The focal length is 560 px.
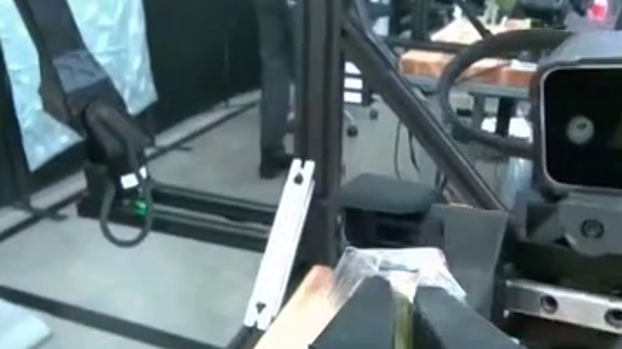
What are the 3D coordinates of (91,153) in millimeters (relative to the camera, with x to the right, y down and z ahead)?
(-225, -21, 605)

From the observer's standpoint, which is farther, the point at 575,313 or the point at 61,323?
the point at 61,323

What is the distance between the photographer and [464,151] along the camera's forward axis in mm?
473

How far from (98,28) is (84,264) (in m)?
1.160

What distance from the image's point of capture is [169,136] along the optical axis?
3.329 meters

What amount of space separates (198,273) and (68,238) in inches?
24.68

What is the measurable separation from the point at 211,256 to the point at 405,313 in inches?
85.83

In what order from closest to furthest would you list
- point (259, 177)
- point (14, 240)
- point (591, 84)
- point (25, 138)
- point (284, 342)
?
point (591, 84) < point (284, 342) < point (14, 240) < point (25, 138) < point (259, 177)

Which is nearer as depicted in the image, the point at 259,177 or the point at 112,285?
the point at 112,285

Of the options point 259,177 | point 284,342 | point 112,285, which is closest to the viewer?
point 284,342

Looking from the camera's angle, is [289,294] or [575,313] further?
[289,294]

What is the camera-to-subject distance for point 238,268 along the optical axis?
2.136 m

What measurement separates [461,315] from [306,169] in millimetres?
428

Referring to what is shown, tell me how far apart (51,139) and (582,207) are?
2.808 m

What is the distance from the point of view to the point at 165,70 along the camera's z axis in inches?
125.95

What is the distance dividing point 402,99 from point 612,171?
315 mm

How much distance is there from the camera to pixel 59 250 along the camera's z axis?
225.8 centimetres

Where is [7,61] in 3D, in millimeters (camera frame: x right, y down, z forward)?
(-1219, -452, 2414)

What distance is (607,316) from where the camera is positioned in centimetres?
15.8

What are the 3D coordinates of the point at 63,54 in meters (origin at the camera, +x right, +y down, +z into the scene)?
(-0.243, -0.117, 0.586)

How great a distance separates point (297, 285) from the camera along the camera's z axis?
51.9 centimetres

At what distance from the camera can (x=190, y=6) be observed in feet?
10.723

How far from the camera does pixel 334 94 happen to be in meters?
0.486
